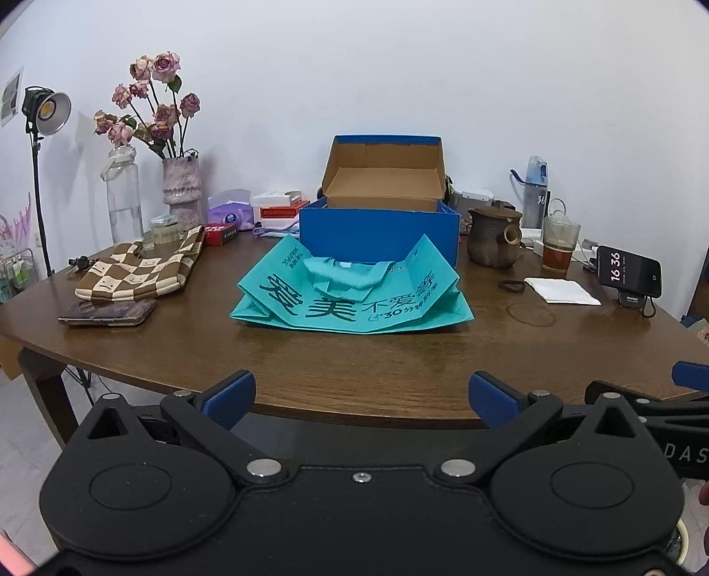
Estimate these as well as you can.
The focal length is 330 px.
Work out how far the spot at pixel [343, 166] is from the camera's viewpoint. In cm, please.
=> 89.6
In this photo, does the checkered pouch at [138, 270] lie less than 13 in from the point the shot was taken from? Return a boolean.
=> False
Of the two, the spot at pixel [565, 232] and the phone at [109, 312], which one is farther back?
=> spot at pixel [565, 232]
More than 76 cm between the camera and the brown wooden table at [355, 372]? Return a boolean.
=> False
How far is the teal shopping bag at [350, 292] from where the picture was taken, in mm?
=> 442
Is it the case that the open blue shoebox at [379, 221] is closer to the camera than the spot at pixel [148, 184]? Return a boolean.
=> True
